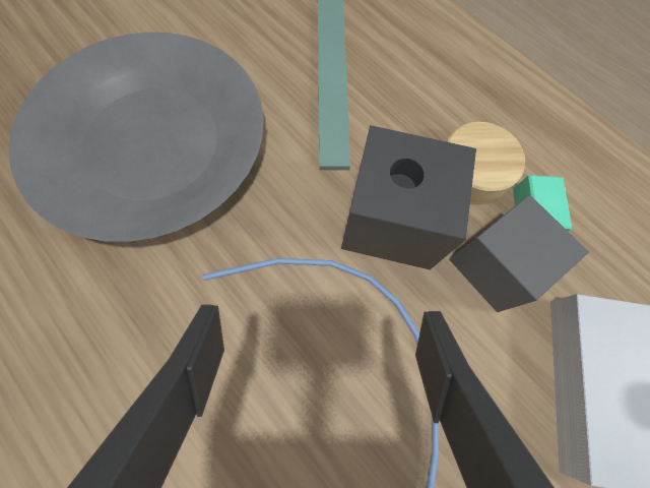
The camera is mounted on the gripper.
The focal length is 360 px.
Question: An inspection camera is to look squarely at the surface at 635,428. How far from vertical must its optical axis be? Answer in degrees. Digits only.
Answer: 0

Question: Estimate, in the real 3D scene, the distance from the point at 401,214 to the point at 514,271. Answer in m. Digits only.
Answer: 0.078

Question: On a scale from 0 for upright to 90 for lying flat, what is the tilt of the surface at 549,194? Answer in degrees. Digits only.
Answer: 90

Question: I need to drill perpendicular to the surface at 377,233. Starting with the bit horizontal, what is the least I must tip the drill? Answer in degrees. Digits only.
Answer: 0

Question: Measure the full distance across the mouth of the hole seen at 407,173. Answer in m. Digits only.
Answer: 0.021

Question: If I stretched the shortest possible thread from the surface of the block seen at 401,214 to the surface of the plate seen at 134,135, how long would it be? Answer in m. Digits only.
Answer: 0.076

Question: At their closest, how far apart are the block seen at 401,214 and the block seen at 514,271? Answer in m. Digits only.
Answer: 0.013

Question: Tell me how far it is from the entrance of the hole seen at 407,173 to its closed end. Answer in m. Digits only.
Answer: 0.019

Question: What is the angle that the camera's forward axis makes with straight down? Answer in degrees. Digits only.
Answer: 19

